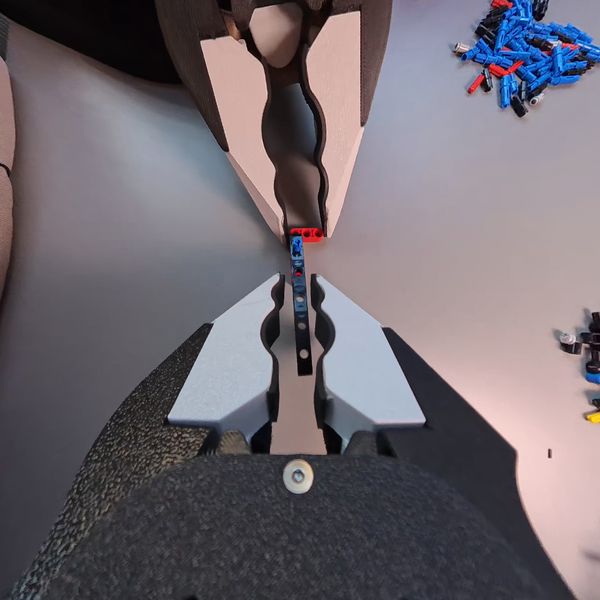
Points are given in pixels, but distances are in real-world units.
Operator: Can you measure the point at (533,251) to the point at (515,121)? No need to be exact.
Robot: 4 in
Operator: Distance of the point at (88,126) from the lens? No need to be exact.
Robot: 7 in
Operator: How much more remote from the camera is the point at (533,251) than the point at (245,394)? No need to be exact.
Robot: 5 in
